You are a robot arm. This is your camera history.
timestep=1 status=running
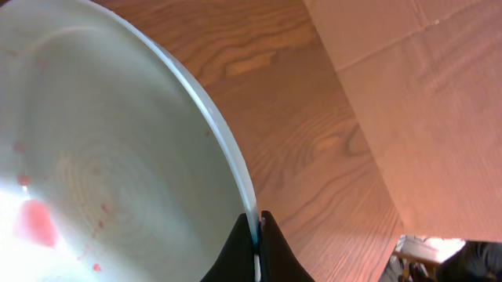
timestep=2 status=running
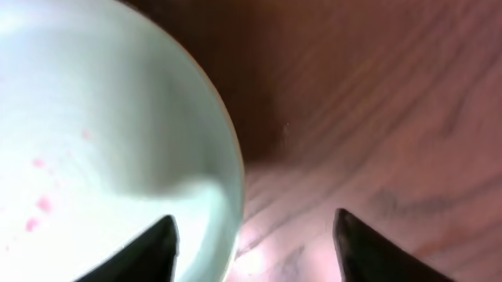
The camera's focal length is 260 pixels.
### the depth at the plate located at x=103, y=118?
Looks like 5.2 in.

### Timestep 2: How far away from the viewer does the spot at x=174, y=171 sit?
That's 5.3 in.

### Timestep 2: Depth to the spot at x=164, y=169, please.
The depth is 5.3 in.

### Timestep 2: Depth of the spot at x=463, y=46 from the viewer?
That's 5.3 in.

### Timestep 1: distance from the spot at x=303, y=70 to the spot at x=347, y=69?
Somewhere around 4.5 in.

